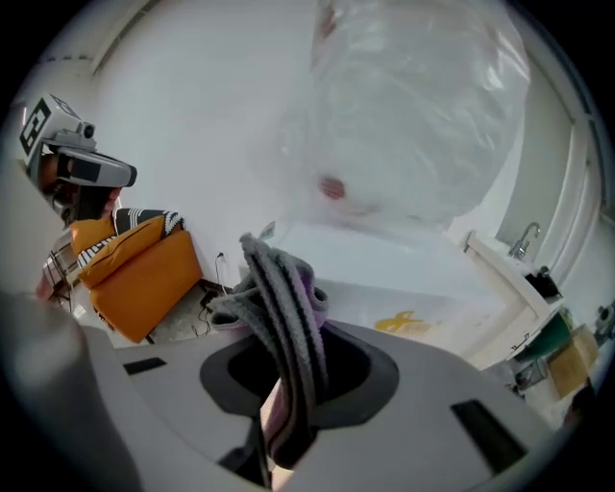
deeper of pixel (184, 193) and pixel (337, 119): Pixel (184, 193)
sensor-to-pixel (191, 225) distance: 0.726 m
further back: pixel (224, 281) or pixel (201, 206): Pixel (224, 281)
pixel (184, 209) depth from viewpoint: 0.687 m
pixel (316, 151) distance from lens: 0.476 m
